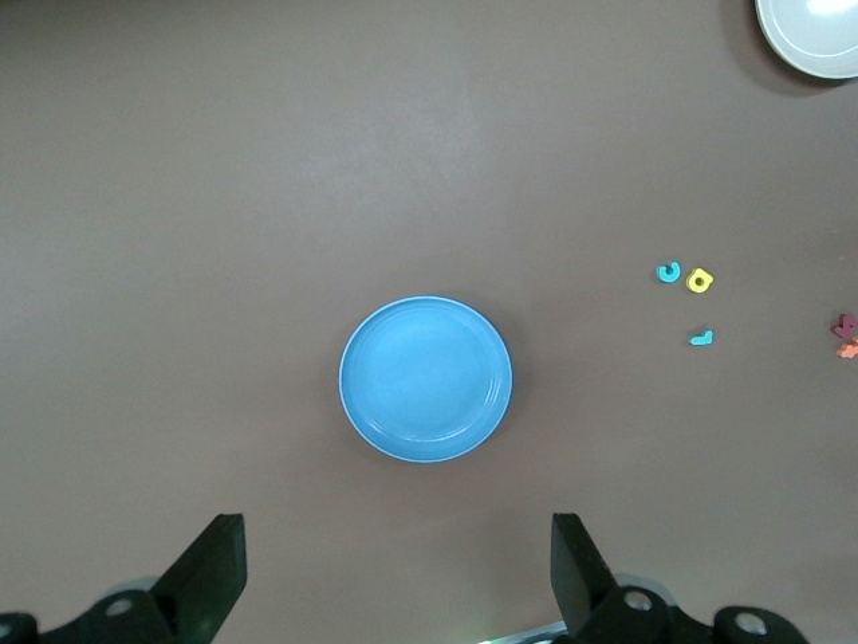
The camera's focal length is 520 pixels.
Can you confirm the jaws are lined up with the blue plate near (424, 368) to within 0.01 meters? Reply YES or NO.
NO
Would the blue plate near (424, 368) remain out ahead of the end effector after it moves 0.57 meters forward? Reply YES or NO.
NO
